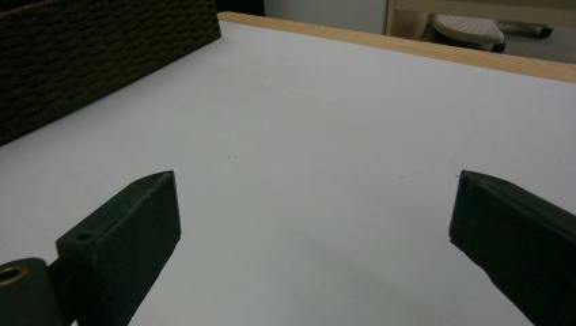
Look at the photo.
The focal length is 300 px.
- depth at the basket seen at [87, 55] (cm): 38
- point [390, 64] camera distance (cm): 39
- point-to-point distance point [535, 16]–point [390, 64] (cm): 110
